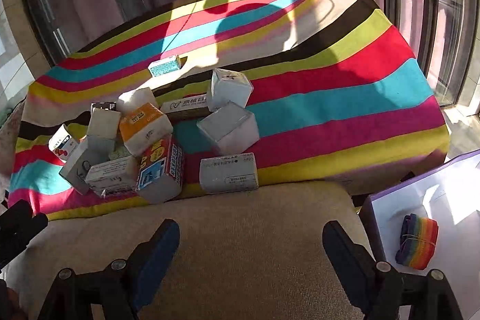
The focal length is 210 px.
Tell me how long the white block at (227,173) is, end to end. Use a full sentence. From one end to the other, the white block at (227,173) is roughly 1.8 inches.
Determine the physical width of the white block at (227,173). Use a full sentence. From the image, the width of the white block at (227,173) is estimated at 1.1 inches.
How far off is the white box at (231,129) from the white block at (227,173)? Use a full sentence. Measured in 3D, the distance from the white block at (227,173) to the white box at (231,129) is 1.6 inches.
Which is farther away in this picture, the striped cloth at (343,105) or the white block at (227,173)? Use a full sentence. From the camera's viewpoint, the farther of the striped cloth at (343,105) and the white block at (227,173) is the striped cloth.
